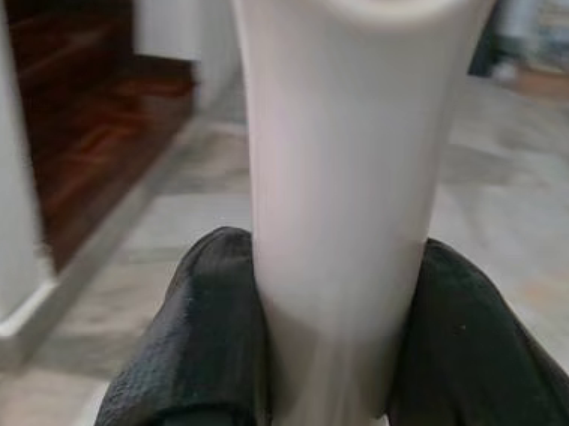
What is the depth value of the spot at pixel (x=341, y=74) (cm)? around 5.8 centimetres
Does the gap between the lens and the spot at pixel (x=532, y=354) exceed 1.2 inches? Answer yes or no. yes
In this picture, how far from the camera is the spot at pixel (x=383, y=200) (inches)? around 2.5 inches
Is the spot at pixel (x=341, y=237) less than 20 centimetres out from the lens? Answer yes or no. yes
